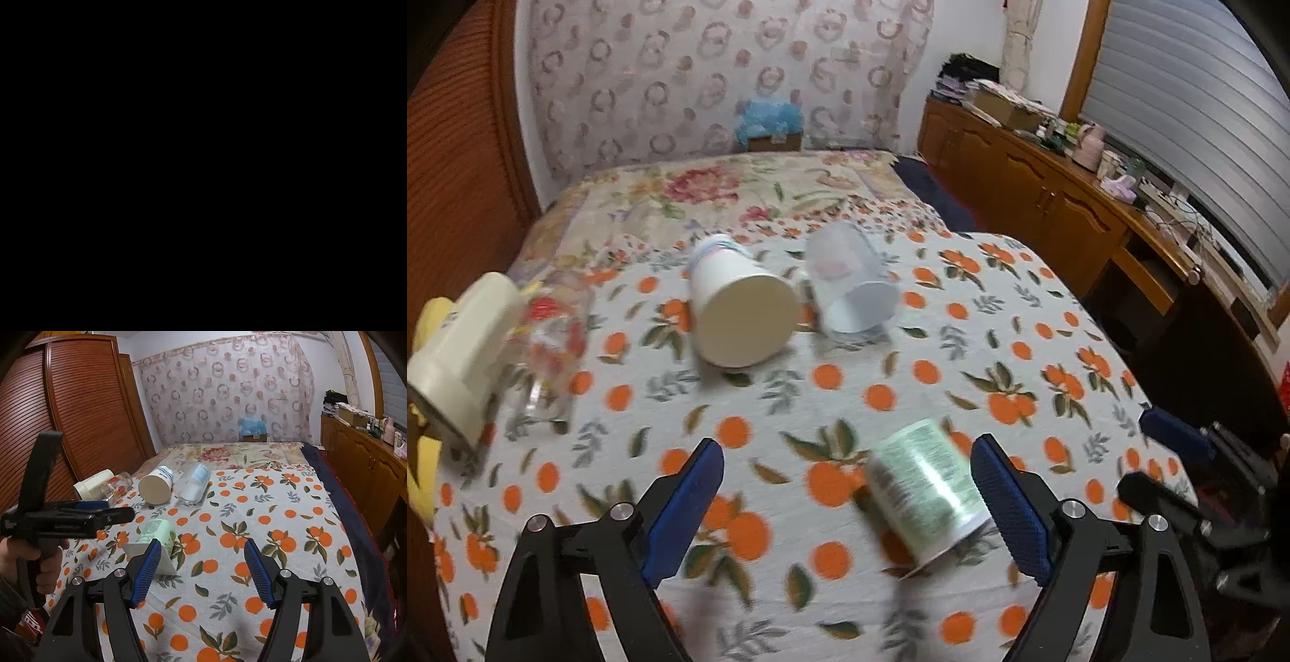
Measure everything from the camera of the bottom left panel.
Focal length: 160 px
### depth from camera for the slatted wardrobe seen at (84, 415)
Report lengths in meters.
0.714 m.

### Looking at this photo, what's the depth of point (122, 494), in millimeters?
400 mm.

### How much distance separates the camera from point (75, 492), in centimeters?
38.4 cm.

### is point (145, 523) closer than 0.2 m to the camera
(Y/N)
N.

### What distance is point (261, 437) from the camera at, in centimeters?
168.3 cm.

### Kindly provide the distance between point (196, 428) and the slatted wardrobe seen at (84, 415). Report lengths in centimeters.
159.7 cm.

